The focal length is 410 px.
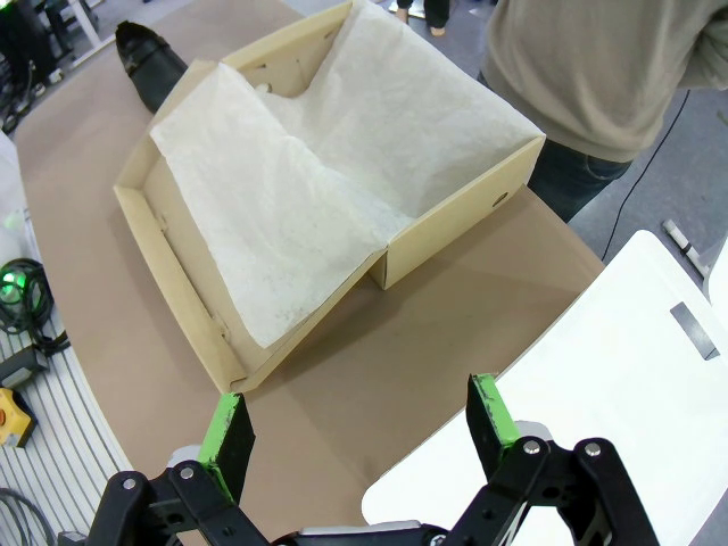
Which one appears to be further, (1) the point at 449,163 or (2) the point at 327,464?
(1) the point at 449,163

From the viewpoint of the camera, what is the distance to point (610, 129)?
52.0 centimetres

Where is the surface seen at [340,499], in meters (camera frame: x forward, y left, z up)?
(0.375, 0.024, -0.220)

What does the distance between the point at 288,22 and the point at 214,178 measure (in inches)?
16.20

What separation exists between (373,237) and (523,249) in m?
0.219

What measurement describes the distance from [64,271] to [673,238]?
79.46 inches

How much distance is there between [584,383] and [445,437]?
0.158 m

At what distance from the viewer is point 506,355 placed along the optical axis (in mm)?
424

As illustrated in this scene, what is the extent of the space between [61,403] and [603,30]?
99.7 cm

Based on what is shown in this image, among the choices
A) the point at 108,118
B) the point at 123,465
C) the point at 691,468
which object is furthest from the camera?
the point at 108,118

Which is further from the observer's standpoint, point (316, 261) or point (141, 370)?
point (141, 370)

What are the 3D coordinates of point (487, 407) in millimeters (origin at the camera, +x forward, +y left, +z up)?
(115, -36, -37)

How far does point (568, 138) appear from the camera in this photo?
1.945ft

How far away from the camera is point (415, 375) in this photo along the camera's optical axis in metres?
0.419

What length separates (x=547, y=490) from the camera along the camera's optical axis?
0.091 metres

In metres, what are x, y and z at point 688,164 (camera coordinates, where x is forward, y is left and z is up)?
(1.601, -1.686, 0.611)

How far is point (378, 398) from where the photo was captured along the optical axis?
0.412m

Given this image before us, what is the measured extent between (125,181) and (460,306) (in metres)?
0.460

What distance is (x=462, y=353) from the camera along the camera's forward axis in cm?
42.7

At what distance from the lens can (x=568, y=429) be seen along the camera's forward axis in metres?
0.376

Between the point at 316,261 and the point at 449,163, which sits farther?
the point at 449,163

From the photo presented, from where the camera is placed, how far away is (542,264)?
46.1 centimetres

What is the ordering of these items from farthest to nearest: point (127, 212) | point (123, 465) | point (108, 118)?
point (108, 118) > point (123, 465) > point (127, 212)
